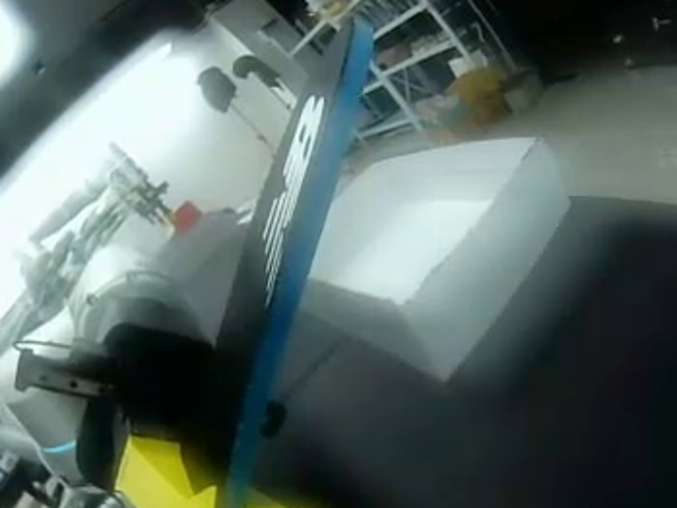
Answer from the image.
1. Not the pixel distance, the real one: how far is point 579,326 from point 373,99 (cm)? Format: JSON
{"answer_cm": 521.8}
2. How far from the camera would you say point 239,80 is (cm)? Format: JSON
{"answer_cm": 454.2}
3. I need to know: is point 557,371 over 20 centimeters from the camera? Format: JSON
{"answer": true}
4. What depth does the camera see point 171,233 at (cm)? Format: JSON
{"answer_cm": 419.7}
